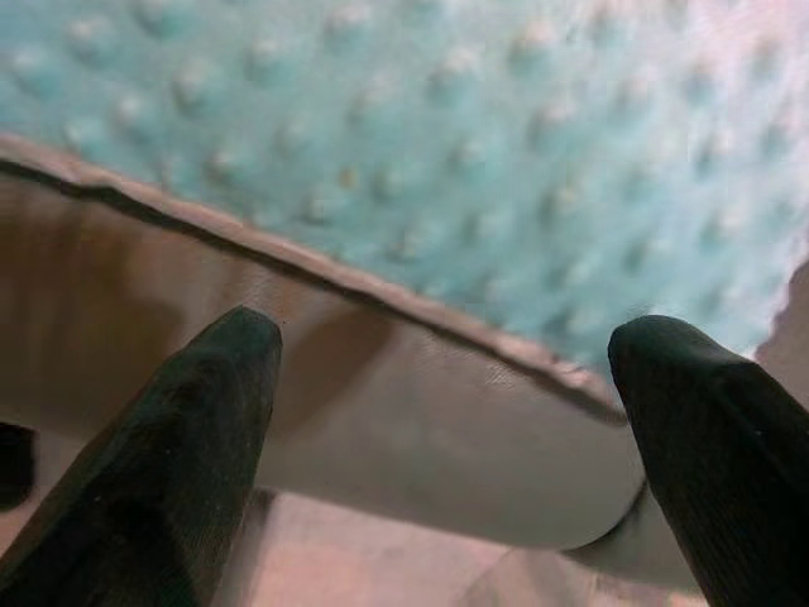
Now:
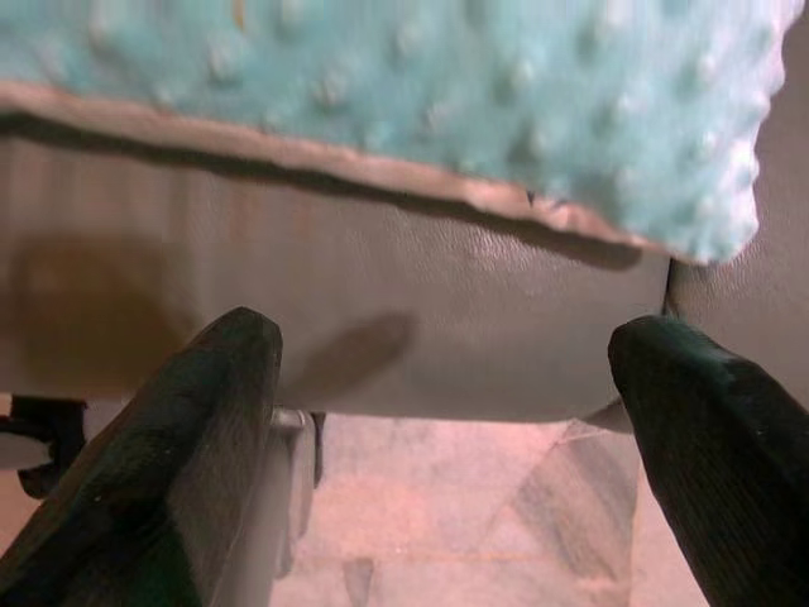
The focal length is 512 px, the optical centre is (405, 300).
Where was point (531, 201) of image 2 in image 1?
[554, 362]
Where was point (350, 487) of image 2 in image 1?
[296, 557]
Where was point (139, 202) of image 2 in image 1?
[192, 281]
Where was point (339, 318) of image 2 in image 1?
[351, 421]
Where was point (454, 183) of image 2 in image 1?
[490, 335]
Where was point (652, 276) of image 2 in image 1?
hidden
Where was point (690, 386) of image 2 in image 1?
on the gripper
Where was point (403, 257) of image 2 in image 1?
[423, 376]
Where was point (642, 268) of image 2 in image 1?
hidden
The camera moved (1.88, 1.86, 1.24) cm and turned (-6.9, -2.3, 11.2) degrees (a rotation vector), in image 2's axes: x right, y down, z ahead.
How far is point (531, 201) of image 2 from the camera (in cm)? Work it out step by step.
In image 1: (554, 362)
Lens distortion: small
With the camera's turn undone = (554, 362) rotated by (6.9, 2.3, -11.2) degrees = (579, 268)
Shift in y = 268 − 201 = 67 px
Pixels from centre = 268 − 300 = -32 px
Depth = (focal length × move down − pixels from centre × move ahead) / shift = (512 × 1.86 − (-32) × 1.24) / 67 = (952.32 − (-39.68)) / 67 = 992 / 67 = 14.8 cm
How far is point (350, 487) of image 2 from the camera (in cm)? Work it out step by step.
In image 1: (296, 557)
Lens distortion: small
With the camera's turn undone = (296, 557) rotated by (6.9, 2.3, -11.2) degrees = (365, 496)
Shift in x = 365 − 350 = 15 px
Pixels from centre = 365 − 405 = -40 px
Depth = (focal length × move right − pixels from centre × move ahead) / shift = (512 × 1.88 − (-40) × 1.24) / 15 = (962.56 − (-49.6)) / 15 = 1012.16 / 15 = 67.5 cm
